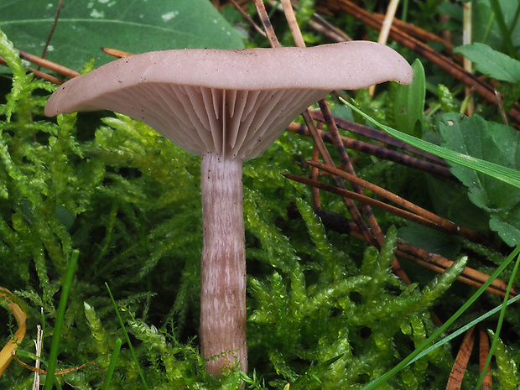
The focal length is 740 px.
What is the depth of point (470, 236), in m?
0.098
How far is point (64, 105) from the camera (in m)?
0.077
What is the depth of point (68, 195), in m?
0.101
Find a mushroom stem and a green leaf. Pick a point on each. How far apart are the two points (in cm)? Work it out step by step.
Mushroom stem: at (223, 265), depth ≈ 8.6 cm
Green leaf: at (411, 102), depth ≈ 10.3 cm
Gap across the image ≈ 3.3 cm
Depth gap = 10.3 - 8.6 = 1.7 cm
Total distance = √(gap across the image² + depth gap²) = √(3.3² + 1.7²) = 3.7 cm
